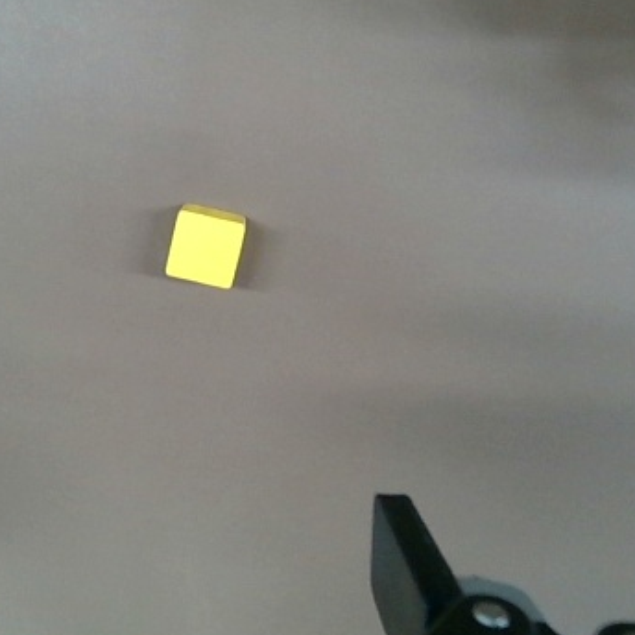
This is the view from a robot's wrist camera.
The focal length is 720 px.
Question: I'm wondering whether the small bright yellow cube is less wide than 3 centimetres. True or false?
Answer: false

